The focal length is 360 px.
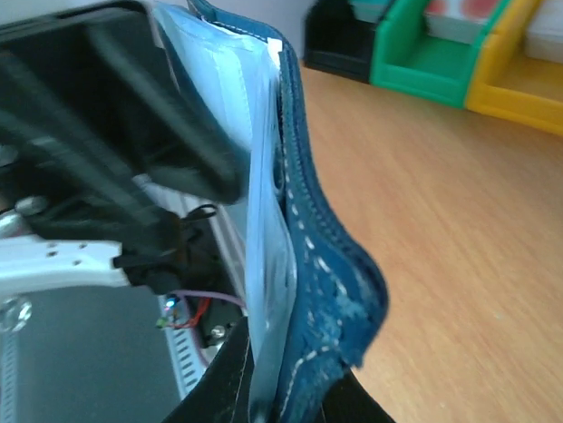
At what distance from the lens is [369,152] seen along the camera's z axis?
46.0 cm

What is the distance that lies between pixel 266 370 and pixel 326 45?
1.787ft

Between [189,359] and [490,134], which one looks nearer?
[490,134]

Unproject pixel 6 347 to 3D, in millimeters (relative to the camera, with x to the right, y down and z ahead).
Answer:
(-515, 254, 654)

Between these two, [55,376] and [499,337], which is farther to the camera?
[55,376]

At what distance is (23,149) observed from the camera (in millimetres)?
113

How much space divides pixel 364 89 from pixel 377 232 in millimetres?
211

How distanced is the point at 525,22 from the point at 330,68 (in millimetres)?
226

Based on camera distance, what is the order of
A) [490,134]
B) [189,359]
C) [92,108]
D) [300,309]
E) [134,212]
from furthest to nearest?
[189,359], [490,134], [92,108], [134,212], [300,309]

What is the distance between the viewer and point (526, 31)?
38.0 centimetres

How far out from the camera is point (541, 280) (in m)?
0.333

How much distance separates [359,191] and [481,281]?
167mm

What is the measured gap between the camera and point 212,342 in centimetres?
45.6

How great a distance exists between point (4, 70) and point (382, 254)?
0.376 meters

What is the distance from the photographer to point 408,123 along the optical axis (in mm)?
449

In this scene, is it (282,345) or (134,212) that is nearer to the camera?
(282,345)

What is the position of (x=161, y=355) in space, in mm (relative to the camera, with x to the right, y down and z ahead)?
(-167, 200, 493)

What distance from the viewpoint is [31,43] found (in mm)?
112

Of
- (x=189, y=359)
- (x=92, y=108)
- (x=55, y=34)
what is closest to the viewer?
(x=55, y=34)

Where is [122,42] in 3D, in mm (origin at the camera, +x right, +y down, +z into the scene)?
(-52, -56, 115)

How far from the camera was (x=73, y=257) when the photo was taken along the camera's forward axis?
1.190 ft

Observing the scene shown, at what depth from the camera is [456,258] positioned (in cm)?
37.2

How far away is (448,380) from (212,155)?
34.2 centimetres
